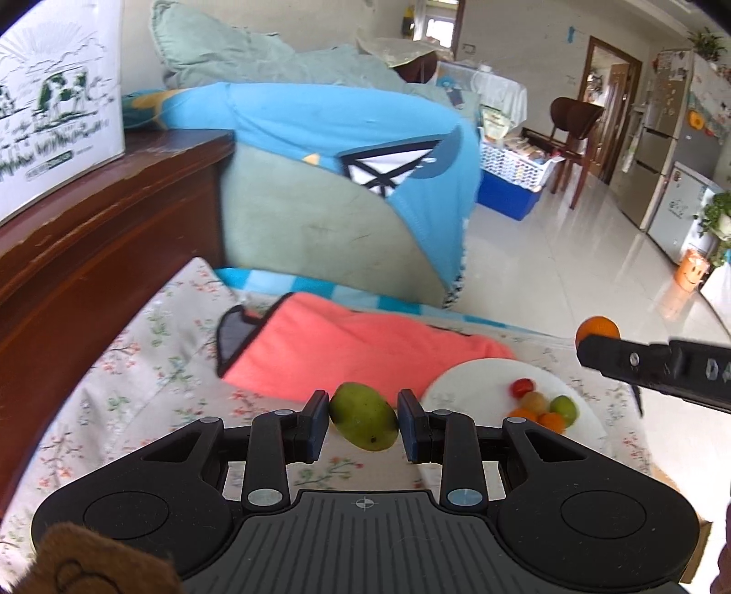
| distant one of the surface at column 537, row 448, the floral cloth near column 137, row 366 | the floral cloth near column 137, row 366 |
| Euclidean distance the floral cloth near column 137, row 366 to the green mango near column 364, row 423 | 24 cm |
| far object the surface at column 614, row 416 vs the green mango near column 364, row 423 | the surface at column 614, row 416 |
| the surface at column 309, row 109 or the surface at column 358, row 409 in front | the surface at column 358, row 409 |
| the surface at column 222, row 548 / the surface at column 614, row 416 distance | 42 cm |
| estimated 3D distance, the surface at column 254, row 414 to the surface at column 358, row 409 | 17 cm |
